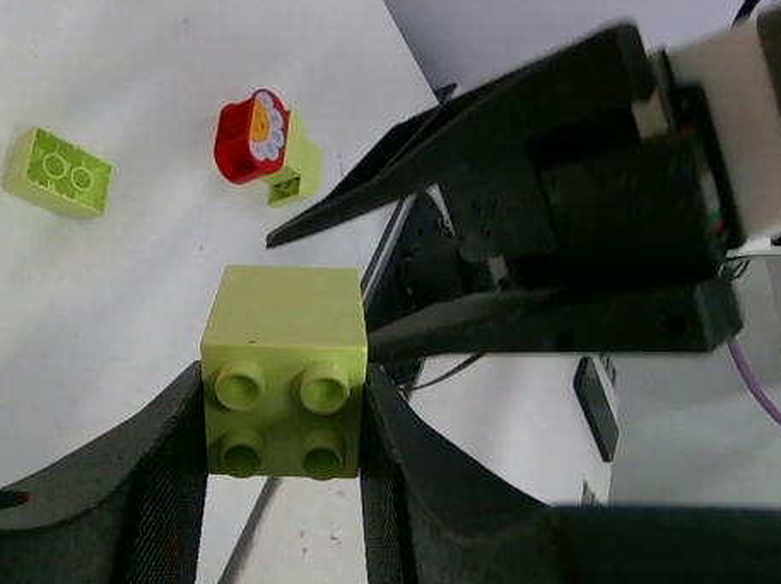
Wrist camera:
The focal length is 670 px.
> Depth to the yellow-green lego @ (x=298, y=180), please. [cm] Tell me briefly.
The camera is separated from the yellow-green lego @ (x=298, y=180) by 48.9 centimetres.
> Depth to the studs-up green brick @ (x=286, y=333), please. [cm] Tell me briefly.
The camera is separated from the studs-up green brick @ (x=286, y=333) by 12.8 centimetres.
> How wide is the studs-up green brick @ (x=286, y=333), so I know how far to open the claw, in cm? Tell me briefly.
The studs-up green brick @ (x=286, y=333) measures 3.1 centimetres across.
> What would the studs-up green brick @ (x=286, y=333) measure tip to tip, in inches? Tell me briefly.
A ruler laid along the studs-up green brick @ (x=286, y=333) would read about 1.8 inches.
